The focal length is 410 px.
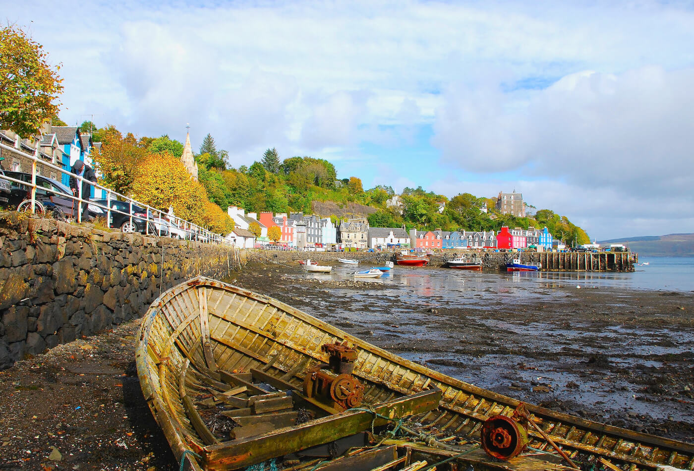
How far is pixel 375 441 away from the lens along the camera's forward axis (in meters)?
5.25

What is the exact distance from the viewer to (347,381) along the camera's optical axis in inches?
229

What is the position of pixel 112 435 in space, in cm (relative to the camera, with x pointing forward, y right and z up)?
(532, -301, -257)

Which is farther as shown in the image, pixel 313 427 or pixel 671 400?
pixel 671 400

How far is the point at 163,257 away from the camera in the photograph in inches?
632

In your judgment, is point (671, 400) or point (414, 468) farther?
point (671, 400)

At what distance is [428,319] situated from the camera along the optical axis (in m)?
18.8

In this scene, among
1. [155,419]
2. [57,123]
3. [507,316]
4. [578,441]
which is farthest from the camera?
[57,123]

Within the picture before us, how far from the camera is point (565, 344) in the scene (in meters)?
14.2

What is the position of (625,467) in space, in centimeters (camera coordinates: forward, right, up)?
(485, 327, -272)

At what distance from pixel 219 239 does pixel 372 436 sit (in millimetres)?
36079

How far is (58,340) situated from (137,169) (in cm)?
2899

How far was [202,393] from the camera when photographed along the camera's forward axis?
641 cm

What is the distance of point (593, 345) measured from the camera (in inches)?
554

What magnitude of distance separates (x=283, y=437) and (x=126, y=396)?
371 centimetres

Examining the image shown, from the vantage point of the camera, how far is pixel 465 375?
10.1m

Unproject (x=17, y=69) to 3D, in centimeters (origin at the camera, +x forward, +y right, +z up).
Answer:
(1575, -1253, 633)

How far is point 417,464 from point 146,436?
3522 mm

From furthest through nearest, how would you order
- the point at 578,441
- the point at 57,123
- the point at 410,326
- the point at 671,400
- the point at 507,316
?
the point at 57,123 → the point at 507,316 → the point at 410,326 → the point at 671,400 → the point at 578,441

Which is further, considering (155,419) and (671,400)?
(671,400)

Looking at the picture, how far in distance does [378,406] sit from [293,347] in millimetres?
2781

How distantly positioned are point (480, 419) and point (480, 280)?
46118mm

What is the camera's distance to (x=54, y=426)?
5309mm
